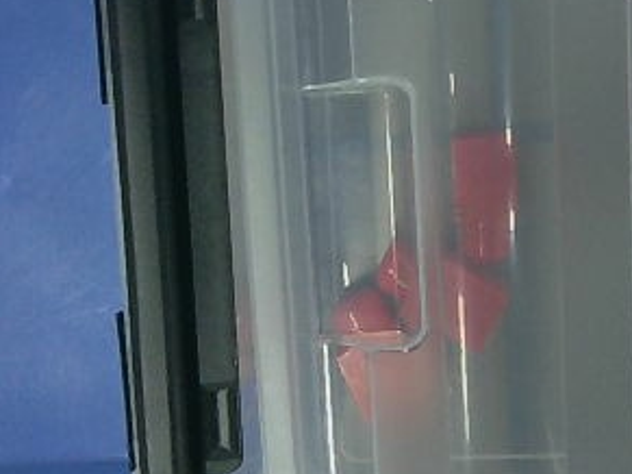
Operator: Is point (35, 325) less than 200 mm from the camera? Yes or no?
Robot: no
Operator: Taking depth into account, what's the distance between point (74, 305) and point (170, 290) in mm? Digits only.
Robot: 204
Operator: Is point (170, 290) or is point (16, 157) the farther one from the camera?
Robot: point (16, 157)
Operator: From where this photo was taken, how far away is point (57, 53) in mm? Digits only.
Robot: 492
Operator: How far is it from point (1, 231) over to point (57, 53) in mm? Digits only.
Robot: 92
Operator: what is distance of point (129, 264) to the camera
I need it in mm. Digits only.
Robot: 323
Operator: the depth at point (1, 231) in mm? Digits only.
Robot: 512
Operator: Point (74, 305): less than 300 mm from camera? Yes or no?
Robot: no
